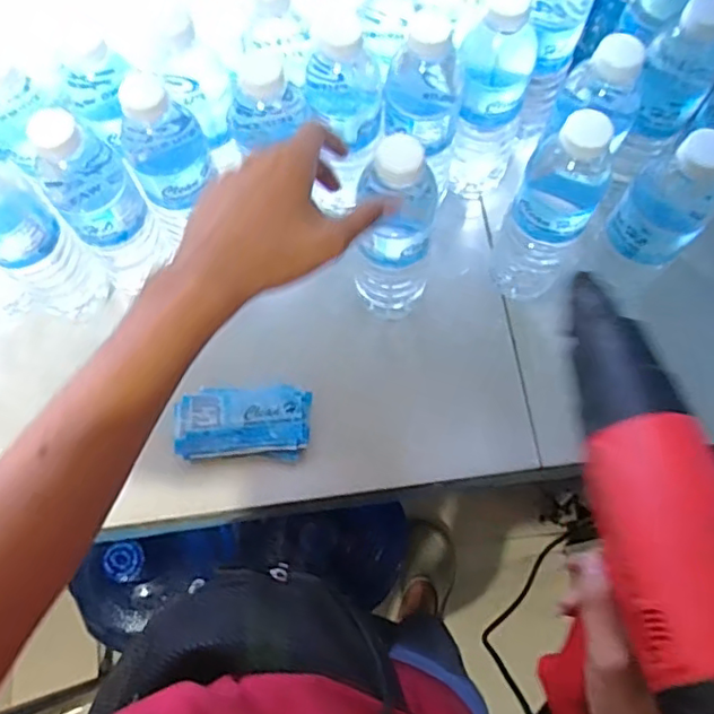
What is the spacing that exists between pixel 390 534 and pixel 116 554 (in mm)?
385

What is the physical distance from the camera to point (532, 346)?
1.921 ft

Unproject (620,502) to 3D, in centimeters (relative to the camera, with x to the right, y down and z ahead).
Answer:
(14.3, 7.8, 35.8)

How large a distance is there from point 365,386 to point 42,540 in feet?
1.031

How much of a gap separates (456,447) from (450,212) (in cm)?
22.0

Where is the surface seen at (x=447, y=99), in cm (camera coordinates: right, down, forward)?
(6.9, -19.6, 50.6)

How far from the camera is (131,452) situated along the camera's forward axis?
1.158 ft

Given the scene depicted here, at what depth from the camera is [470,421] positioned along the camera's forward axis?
57.4cm

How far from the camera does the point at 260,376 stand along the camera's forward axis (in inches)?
23.02

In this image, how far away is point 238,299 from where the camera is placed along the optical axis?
355mm

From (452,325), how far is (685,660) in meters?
0.337

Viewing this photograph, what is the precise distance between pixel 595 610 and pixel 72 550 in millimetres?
286

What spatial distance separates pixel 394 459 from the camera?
1.858 ft

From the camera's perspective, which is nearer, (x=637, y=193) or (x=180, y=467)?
(x=637, y=193)

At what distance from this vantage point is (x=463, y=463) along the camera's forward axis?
0.566 m

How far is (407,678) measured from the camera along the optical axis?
0.480 m

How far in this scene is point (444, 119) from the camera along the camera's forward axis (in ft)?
1.655

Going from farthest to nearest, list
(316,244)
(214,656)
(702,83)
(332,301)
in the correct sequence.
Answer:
(332,301) > (702,83) > (214,656) > (316,244)

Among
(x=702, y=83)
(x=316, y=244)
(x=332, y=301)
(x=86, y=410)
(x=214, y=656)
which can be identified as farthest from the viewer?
(x=332, y=301)

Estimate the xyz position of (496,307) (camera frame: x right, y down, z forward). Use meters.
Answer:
(0.127, -0.045, 0.600)

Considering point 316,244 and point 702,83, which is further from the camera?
point 702,83

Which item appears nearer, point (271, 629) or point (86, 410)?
point (86, 410)

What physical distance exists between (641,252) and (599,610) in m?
0.263
